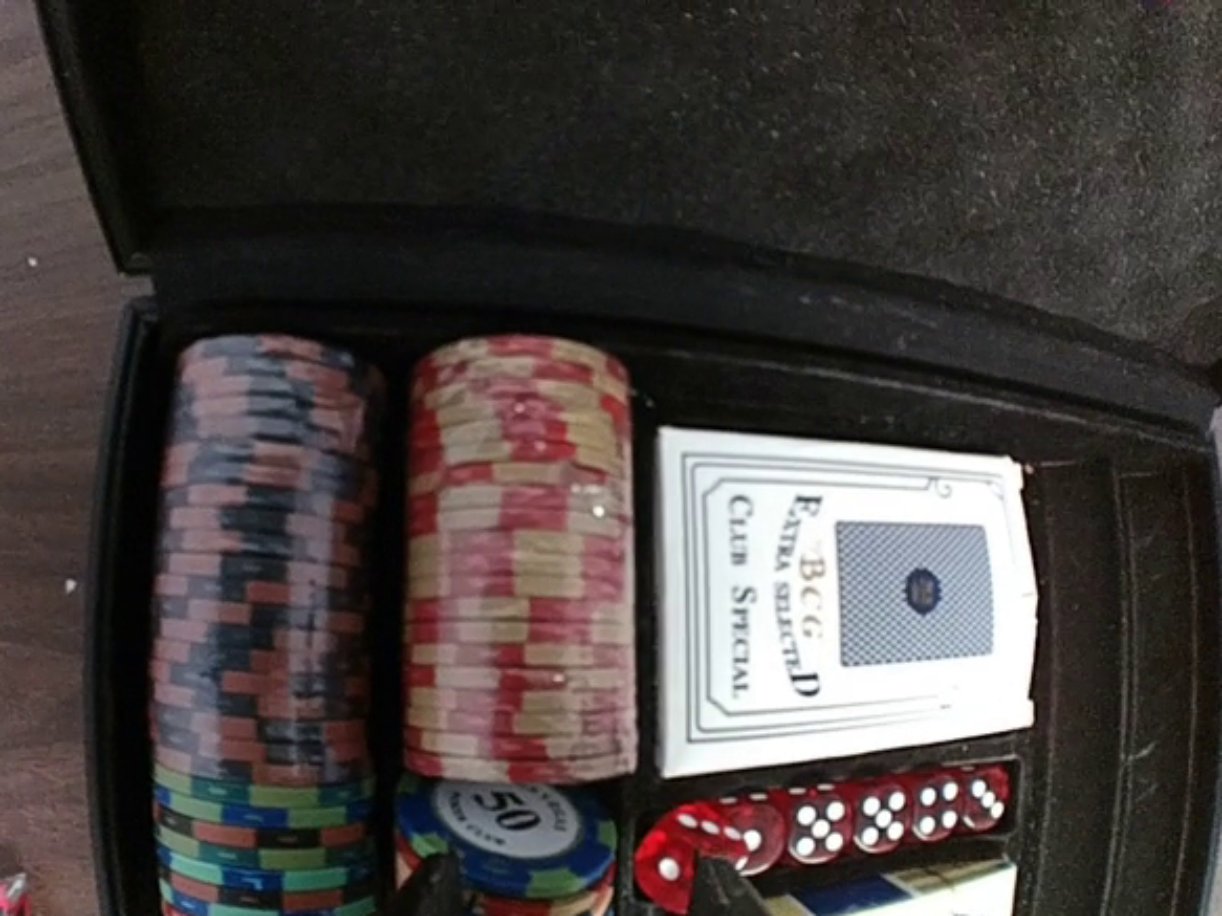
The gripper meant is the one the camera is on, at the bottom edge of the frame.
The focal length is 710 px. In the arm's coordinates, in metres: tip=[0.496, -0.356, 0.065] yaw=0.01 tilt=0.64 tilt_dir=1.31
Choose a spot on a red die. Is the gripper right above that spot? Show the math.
Red die: pixel (818, 818)
Going straight down, the gripper lands at: (563, 869)
Offset right in the image ≈ 0.058 m
Offset up in the image ≈ -0.002 m
Image right, in the arm's axes = (cos(yaw), sin(yaw)) = (cos(0.01), sin(0.01)) = (1.000, 0.010)
Image up, in the arm's axes = (-sin(yaw), cos(yaw)) = (-0.010, 1.000)
Move = offset right * image right + offset up * image up = 0.058 * (1.000, 0.010) + (-0.002) * (-0.010, 1.000) = (0.058, -0.001) m
New position = tip + move = (0.496, -0.356) + (0.058, -0.001) = (0.554, -0.357) m
Length of the move = sqrt(0.058^2 + (-0.001)^2) = 0.058 m
Lined up (within 0.02 m)? 0.058 >= 0.02, so no
